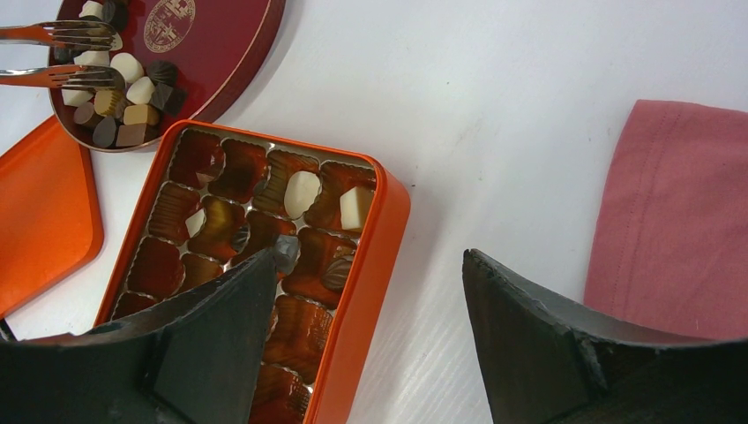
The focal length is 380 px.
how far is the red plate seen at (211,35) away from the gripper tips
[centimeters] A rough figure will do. 32
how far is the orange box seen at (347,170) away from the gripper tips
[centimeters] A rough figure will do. 10
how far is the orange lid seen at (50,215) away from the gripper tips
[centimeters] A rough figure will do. 42
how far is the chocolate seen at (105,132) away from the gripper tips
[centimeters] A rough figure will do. 35
